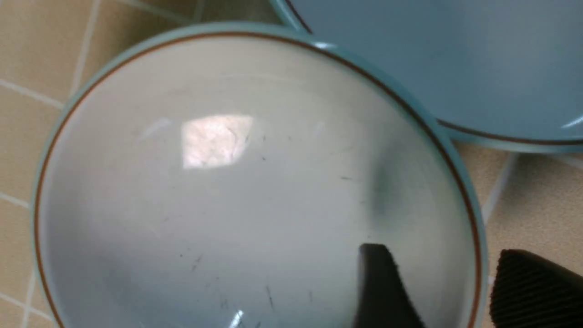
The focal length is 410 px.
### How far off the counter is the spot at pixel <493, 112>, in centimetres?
1.6 centimeters

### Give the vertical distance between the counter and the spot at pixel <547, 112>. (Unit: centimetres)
1.6 centimeters

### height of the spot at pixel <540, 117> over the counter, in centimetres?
1.7 centimeters

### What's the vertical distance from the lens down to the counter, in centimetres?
13.5 centimeters

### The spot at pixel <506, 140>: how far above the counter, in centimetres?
2.0 centimeters

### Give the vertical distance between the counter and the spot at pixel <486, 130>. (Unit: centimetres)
1.8 centimeters

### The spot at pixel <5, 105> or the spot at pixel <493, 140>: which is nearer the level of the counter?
the spot at pixel <5, 105>

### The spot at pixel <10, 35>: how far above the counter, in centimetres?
0.0 centimeters

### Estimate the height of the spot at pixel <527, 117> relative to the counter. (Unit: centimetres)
1.7 centimeters

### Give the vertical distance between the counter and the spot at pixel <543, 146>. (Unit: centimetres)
2.1 centimeters

